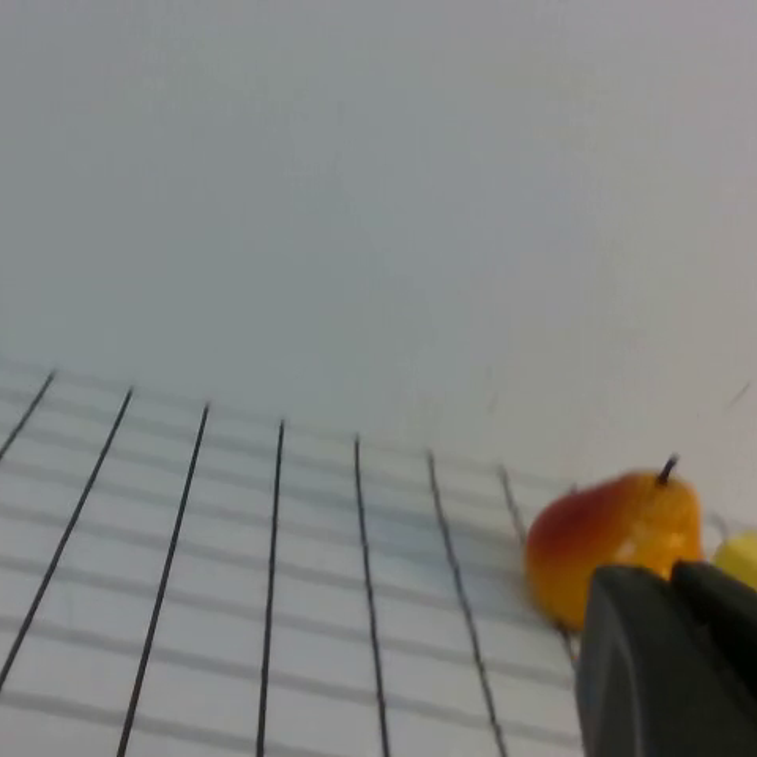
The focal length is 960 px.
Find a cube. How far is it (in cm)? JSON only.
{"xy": [754, 565], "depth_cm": 52.4}
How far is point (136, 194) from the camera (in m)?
0.561
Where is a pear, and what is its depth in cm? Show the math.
Location: (603, 536)
Edge pixels: (529, 588), (694, 489)
Size in the image = √((694 − 529)² + (588 − 489)²) = 192 px
Actual size ≈ 9.4 cm
Distance from the camera = focal length × actual size / size in the image = 960 × 9.4 / 192 = 47.0 cm
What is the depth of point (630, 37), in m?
0.521
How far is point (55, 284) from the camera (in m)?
0.588
